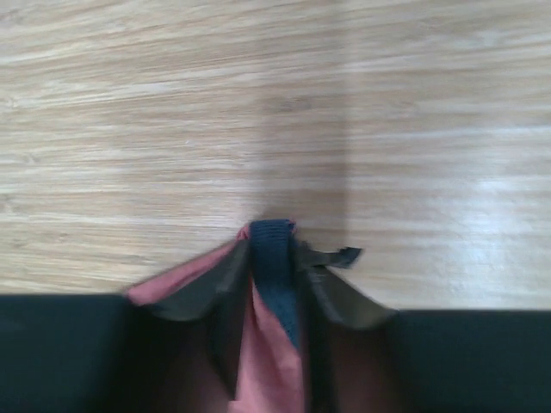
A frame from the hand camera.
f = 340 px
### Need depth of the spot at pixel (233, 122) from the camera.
roughly 146 mm

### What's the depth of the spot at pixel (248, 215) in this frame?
roughly 155 mm

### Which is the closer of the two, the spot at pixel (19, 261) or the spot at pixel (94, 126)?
the spot at pixel (94, 126)

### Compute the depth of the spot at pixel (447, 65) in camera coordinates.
roughly 120 mm

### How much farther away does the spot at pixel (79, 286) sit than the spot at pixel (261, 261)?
roughly 54 mm

